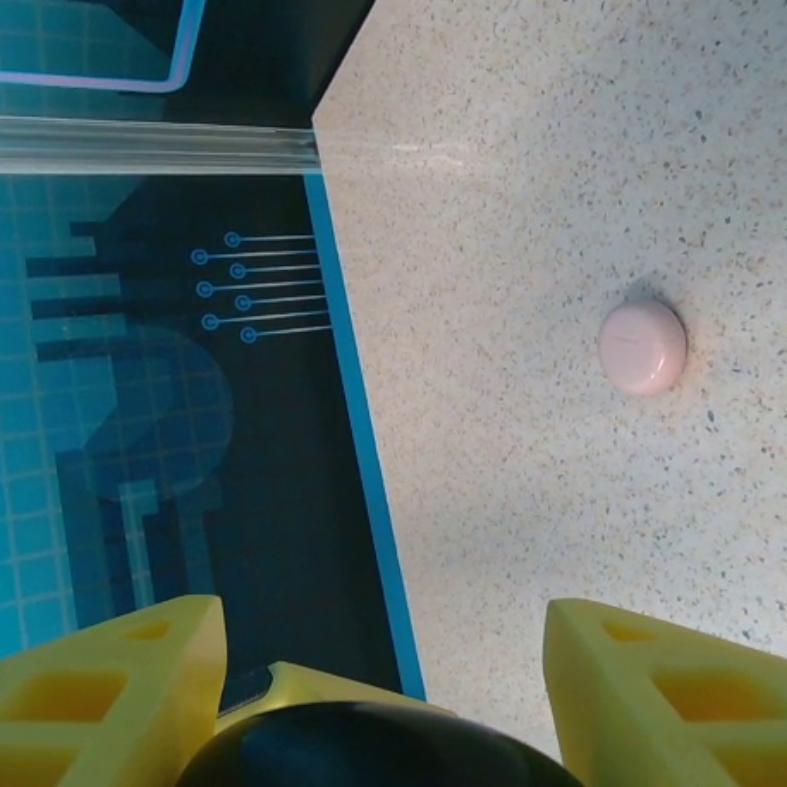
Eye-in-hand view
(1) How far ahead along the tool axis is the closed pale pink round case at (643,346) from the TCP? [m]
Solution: About 0.236 m.
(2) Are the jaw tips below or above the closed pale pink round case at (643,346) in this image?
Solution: In the image, the jaw tips are below the closed pale pink round case at (643,346).
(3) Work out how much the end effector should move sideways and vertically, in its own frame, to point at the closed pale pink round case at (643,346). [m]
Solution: Go 0.128 m right and 0.058 m down.
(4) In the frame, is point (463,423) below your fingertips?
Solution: No.
